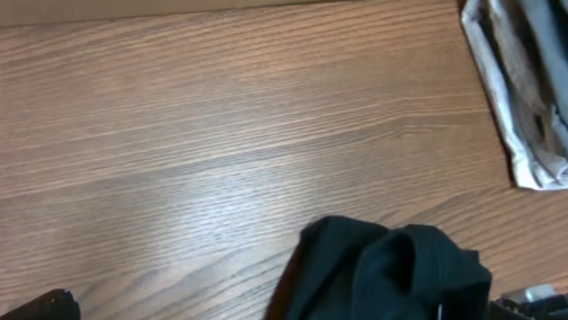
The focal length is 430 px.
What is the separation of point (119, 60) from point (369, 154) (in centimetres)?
28.2

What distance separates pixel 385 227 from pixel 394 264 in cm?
5.4

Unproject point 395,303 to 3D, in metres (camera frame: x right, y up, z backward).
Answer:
(0.109, -0.140, -0.413)

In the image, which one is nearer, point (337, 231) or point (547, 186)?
point (337, 231)

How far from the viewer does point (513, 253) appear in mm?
495

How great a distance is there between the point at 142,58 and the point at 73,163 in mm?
125

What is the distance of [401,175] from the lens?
48.1 cm

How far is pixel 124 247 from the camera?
0.389 m

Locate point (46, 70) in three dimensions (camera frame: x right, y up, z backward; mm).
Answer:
(-229, 86, -408)

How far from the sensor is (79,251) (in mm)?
379

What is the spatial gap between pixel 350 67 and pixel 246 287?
0.271 meters

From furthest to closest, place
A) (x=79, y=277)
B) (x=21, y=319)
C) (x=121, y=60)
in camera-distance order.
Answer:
(x=121, y=60) > (x=79, y=277) > (x=21, y=319)

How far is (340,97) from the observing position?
0.484 meters

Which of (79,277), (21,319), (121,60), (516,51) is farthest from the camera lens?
(516,51)

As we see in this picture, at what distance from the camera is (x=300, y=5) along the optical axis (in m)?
0.498

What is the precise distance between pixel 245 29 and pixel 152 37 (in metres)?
0.100

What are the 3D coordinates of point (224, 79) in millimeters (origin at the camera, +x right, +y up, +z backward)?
(-63, 85, -453)

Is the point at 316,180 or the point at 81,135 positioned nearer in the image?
the point at 81,135

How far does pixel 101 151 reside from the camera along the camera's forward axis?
1.325 ft

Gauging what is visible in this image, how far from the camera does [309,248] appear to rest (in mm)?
423

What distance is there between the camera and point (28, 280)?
0.363m

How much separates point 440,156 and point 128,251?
0.355 meters

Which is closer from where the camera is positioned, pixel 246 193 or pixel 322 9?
pixel 246 193
